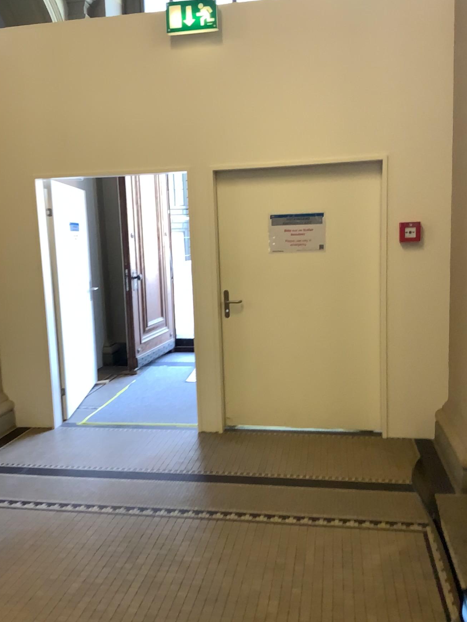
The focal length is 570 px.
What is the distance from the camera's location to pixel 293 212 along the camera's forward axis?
417cm

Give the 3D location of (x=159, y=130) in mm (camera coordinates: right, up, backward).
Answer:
(-541, 1330, -4148)

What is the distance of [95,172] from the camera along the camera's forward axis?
4.29 m

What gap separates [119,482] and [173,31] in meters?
3.10

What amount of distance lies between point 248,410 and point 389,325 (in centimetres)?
128

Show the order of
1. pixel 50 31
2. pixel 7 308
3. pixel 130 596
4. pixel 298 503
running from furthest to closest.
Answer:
1. pixel 7 308
2. pixel 50 31
3. pixel 298 503
4. pixel 130 596

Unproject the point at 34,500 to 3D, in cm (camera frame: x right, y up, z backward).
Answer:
(-117, -112, -335)

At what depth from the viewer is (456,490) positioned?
3286mm

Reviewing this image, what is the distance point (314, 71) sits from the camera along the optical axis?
3902mm

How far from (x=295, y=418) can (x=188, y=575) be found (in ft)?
6.50

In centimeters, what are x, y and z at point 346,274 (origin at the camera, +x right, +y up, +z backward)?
(83, 27, -417)

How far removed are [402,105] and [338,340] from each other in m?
1.71

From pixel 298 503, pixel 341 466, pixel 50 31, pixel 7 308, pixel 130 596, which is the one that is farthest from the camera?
pixel 7 308

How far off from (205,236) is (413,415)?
201 centimetres

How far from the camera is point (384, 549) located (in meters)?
2.73

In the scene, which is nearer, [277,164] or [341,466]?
[341,466]

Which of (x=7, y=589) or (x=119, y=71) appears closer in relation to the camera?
(x=7, y=589)

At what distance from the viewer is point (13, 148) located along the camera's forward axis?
14.4 feet

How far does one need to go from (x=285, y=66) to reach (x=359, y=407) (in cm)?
254

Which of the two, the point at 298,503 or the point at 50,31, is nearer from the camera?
the point at 298,503

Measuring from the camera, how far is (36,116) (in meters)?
4.31

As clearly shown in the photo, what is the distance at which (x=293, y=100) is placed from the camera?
396 cm

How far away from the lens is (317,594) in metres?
2.41
